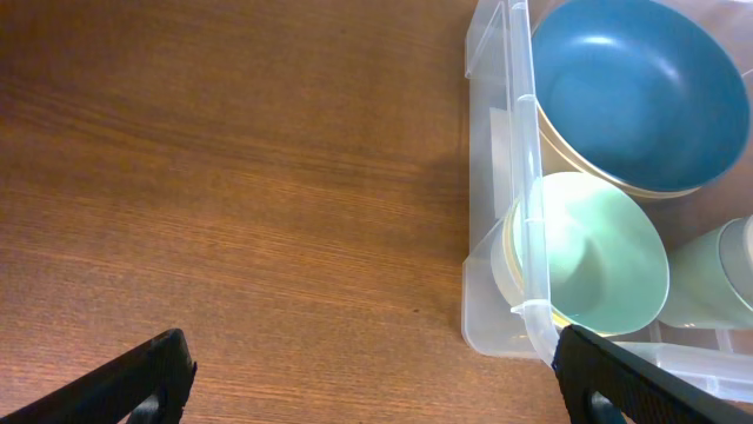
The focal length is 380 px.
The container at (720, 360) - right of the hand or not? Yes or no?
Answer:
yes
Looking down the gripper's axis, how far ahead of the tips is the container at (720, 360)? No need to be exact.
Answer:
About 0.08 m along the axis.
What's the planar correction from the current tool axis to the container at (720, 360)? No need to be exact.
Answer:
It's 0.19 m right and 0.09 m down.
